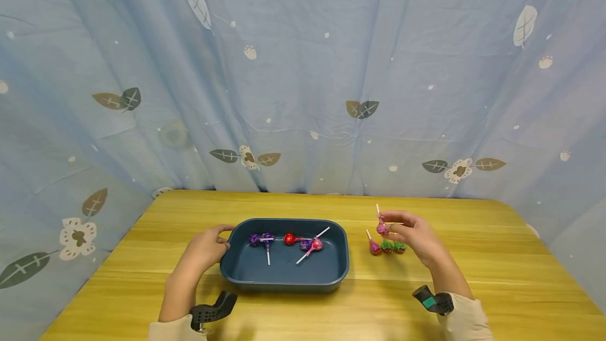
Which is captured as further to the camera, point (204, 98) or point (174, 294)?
point (204, 98)

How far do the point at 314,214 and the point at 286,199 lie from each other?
3.76 inches

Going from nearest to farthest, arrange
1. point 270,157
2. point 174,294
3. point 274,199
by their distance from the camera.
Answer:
point 174,294 < point 270,157 < point 274,199

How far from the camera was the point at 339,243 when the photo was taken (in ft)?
1.899

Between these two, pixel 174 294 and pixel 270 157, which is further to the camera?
pixel 270 157

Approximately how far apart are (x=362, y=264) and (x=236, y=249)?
0.281m

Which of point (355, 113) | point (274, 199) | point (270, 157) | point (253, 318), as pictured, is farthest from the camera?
point (274, 199)

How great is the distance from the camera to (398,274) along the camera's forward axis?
531 millimetres

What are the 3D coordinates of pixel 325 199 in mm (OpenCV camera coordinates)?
(64, 91, 724)

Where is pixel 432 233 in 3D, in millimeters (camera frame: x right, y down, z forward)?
(219, 119, 419)

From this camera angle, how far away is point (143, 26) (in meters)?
0.492

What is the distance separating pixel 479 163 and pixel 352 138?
0.376m

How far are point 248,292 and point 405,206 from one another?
0.460m

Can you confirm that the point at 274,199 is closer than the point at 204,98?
No

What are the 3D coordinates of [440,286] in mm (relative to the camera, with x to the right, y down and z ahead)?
(216, 202, 385)

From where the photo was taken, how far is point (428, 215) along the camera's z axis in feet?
2.149

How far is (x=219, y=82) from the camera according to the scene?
561mm

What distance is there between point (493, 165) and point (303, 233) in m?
0.536

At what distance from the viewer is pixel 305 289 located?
49.2 centimetres

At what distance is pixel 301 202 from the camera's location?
716mm

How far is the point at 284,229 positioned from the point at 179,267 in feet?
0.791

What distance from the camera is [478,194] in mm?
700

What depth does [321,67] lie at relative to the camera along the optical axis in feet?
1.619
